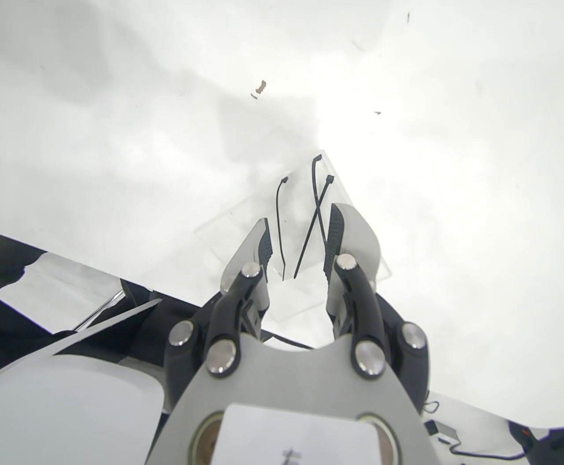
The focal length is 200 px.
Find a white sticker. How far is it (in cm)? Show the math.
Pixel: (253, 435)
Opposite edges: (219, 434), (377, 434)
Size in pixels = 377 - 219 = 158 px
Physical size ≈ 3.6 cm
Depth = focal length · physical size / size in pixels = 200 · 3.6 / 158 = 4.6 cm
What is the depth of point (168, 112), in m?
0.129
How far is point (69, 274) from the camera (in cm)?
109.1
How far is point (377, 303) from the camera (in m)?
0.075
